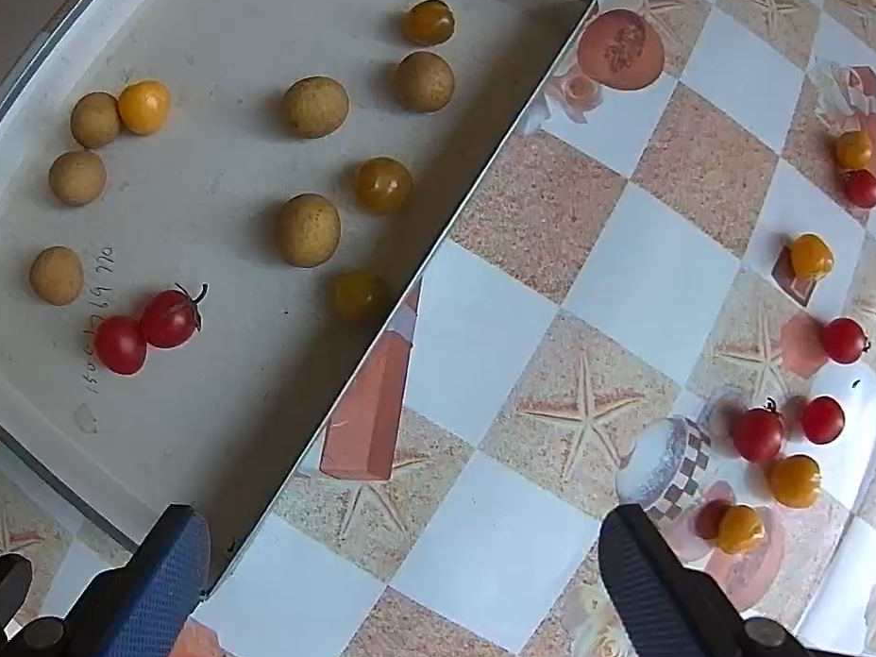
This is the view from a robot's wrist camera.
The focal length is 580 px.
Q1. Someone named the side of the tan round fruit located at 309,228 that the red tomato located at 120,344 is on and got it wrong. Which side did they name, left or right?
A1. Right

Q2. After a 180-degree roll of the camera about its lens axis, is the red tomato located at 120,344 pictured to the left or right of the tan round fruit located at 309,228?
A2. Right

